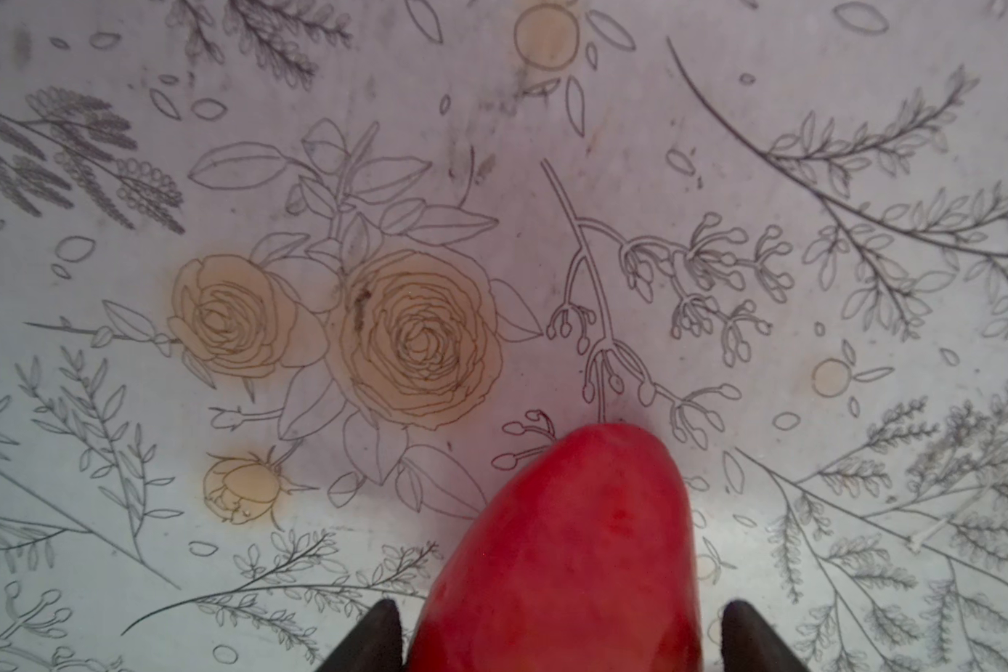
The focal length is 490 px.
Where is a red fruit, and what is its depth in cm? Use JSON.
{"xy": [553, 667], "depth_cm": 7.2}
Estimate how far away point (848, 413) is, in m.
0.12
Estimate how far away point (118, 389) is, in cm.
11.2
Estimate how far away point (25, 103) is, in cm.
9.8
